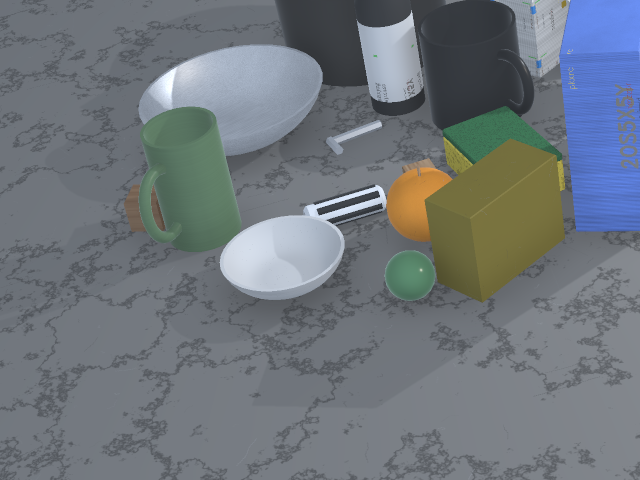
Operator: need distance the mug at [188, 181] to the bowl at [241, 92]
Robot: 0.26m
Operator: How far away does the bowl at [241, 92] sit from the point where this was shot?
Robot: 1.56m
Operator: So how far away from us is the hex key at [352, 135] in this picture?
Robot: 1.46m
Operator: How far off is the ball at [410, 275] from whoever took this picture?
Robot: 1.23m
